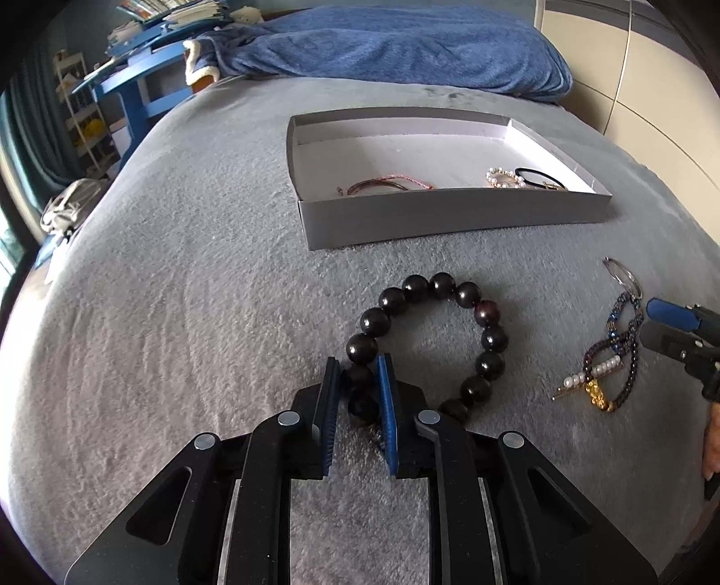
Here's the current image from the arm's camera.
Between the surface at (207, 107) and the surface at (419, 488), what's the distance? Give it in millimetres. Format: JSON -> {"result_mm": 650}
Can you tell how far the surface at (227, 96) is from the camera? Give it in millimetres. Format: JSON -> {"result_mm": 463}
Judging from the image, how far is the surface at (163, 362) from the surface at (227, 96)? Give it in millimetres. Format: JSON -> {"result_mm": 642}
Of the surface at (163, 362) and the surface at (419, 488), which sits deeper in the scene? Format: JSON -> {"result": "surface at (163, 362)"}
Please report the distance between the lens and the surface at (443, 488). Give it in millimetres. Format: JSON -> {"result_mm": 49}
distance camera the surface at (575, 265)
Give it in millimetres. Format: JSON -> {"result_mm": 164}
